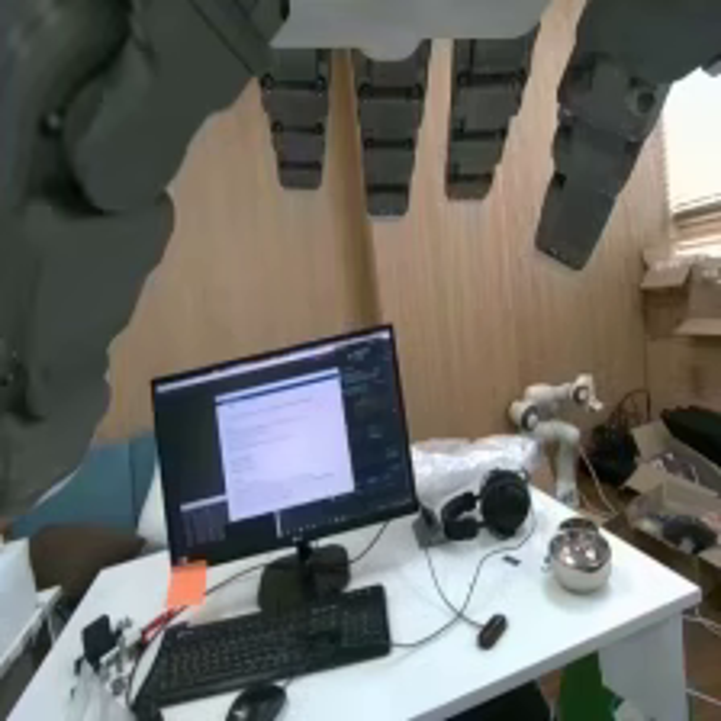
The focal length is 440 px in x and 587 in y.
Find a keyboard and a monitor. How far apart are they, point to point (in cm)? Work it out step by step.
Keyboard: pixel (223, 658), depth ≈ 79.3 cm
Monitor: pixel (297, 445), depth ≈ 97.7 cm
Offset in the image plane ≈ 28.5 cm
Depth offset = 97.7 − 79.3 = 18.4 cm
Distance = √(offset in the image plane² + depth offset²) = √(28.5² + 18.4²) = 33.9 cm
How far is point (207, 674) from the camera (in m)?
0.764
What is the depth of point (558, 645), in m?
0.708
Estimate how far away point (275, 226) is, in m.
2.652
